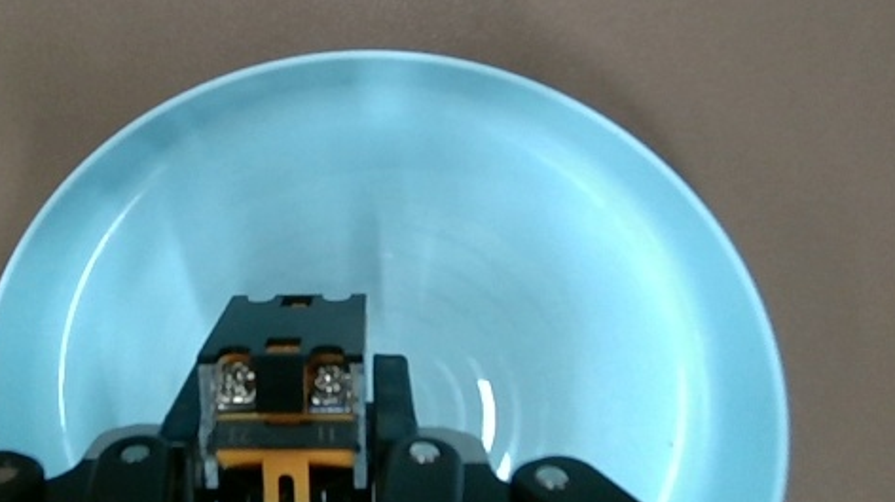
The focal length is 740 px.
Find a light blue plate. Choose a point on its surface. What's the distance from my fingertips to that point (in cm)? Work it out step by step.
Where the fingertips would meet: pixel (299, 422), depth ~ 16.4 cm
Light blue plate: pixel (573, 311), depth ~ 17.5 cm
Forward = object depth - fingertip depth = 17.5 - 16.4 = 1.1 cm
Right of the fingertips ~ 6.5 cm
Down from the fingertips ~ -2.2 cm
Straight-line distance = sqrt(forward**2 + right**2 + down**2) = sqrt(1.1**2 + 6.5**2 + (-2.2)**2) = 6.9 cm
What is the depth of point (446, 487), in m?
0.108
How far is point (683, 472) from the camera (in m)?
0.175
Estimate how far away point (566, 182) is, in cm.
16.8
